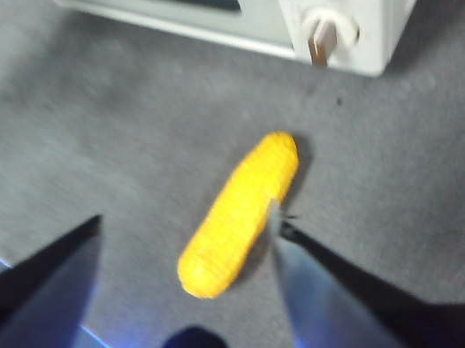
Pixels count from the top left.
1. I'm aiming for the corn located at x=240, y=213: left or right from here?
Right.
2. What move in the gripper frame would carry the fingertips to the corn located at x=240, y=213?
1.4 inches to the right, 2.9 inches down and 5.2 inches forward.
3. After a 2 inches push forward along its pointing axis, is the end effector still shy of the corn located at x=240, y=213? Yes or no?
Yes.
